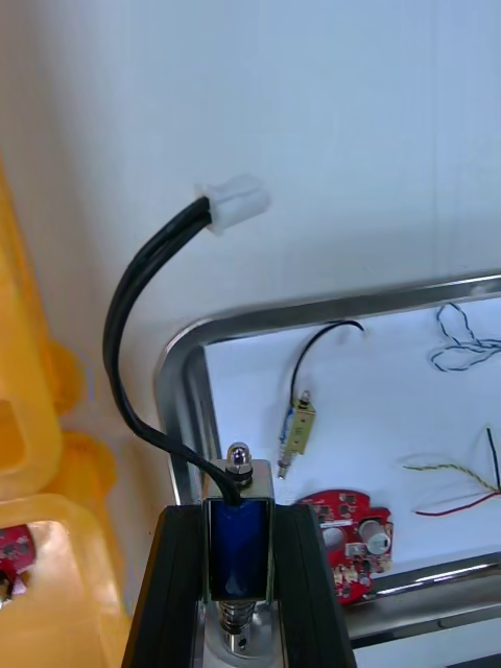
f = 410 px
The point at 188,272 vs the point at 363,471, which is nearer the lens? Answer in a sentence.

For the point at 188,272 versus the point at 363,471, closer to the camera is the point at 188,272.

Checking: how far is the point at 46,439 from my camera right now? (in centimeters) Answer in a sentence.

The point at 46,439 sits 17.4cm from the camera.

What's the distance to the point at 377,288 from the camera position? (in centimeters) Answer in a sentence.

Relative to the camera, the point at 377,288 sits at a depth of 24.7cm.

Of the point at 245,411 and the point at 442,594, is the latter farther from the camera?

Yes.

